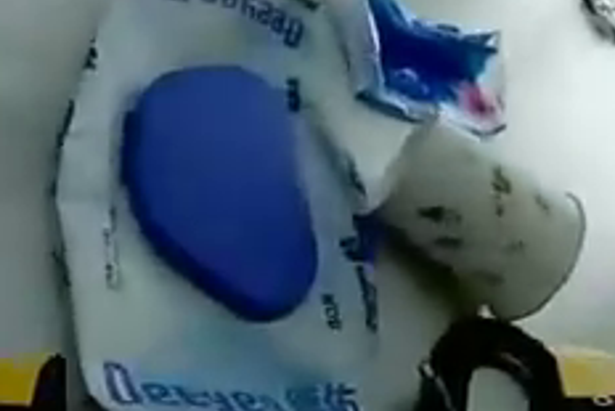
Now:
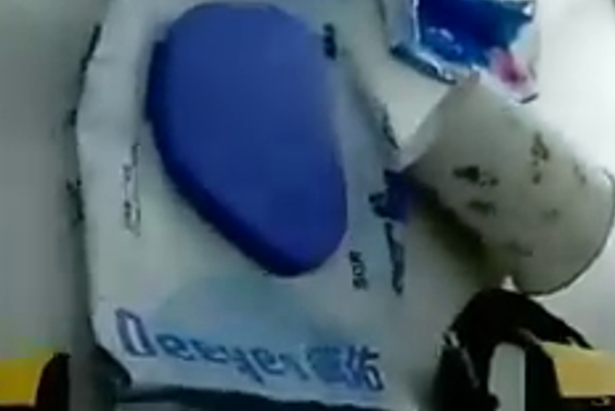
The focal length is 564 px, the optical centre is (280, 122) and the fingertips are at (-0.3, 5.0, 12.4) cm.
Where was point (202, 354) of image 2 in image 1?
[185, 399]
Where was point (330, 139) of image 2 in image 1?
[297, 189]
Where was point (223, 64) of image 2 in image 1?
[193, 128]
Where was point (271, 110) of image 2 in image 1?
[240, 166]
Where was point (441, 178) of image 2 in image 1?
[407, 219]
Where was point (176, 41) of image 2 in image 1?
[146, 109]
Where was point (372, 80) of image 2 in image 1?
[337, 128]
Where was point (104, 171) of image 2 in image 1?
[85, 237]
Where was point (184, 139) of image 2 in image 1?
[158, 201]
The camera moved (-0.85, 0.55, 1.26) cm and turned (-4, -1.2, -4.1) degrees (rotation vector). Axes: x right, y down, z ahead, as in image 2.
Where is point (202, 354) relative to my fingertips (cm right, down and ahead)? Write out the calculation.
Same point in image 1: (185, 399)
Lens distortion: too large to triangulate
Depth ≈ 12.7 cm
Right of the camera ≈ -1.9 cm
Down from the camera ≈ 5.6 cm
From the fingertips = (right, down, depth) - fingertips = (-1.9, 5.6, 12.7) - (-0.3, 5.0, 12.4) = (-1.6, 0.6, 0.3) cm
Between the fingers? yes
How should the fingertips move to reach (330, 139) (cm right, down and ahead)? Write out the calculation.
Same point in image 1: (297, 189)
Lens distortion: small
Without the rotation = (297, 189) rotated by (4, 1.2, 4.1) degrees = (305, 151)
Shift in x = 305 - 330 = -25 px
Pixels from centre = 305 - 280 = 25 px
Depth = (focal length × move right - pixels from centre × move ahead) / shift = (564 × (-0.85) - 25 × 1.26) / (-25) = (-479.4 - 31.5) / (-25) = -510.9 / (-25) = 20.4 cm
Right of the camera = (x - centre x) × depth / focal length = (330 - 280) × 20.4 / 564 = 1.8 cm
Down from the camera = (y - centre y) × depth / focal length = (139 - 122) × 20.4 / 564 = 0.6 cm
From the fingertips = (right, down, depth) - fingertips = (1.8, 0.6, 20.4) - (-0.3, 5.0, 12.4) = (2.1, -4.4, 8.0) cm
Between the fingers? no
